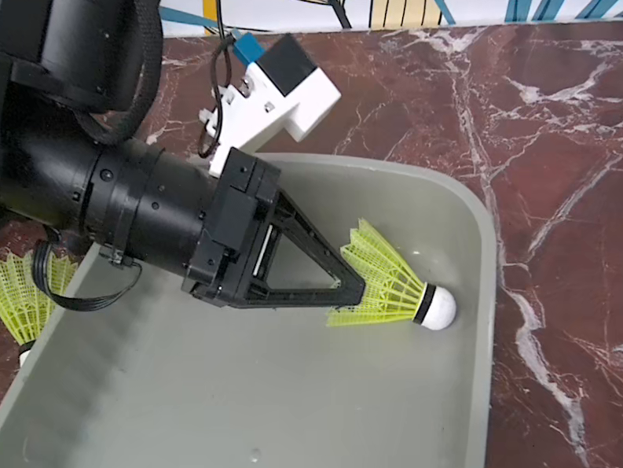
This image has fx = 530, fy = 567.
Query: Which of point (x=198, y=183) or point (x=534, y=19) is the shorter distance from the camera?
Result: Between point (x=198, y=183) and point (x=534, y=19), the lens is nearest to point (x=198, y=183).
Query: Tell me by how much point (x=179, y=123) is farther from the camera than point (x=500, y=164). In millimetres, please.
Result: How much farther point (x=179, y=123) is than point (x=500, y=164) from the camera: 114mm.
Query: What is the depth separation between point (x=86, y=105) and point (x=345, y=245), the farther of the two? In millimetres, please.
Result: The depth of point (x=345, y=245) exceeds that of point (x=86, y=105) by 140mm.
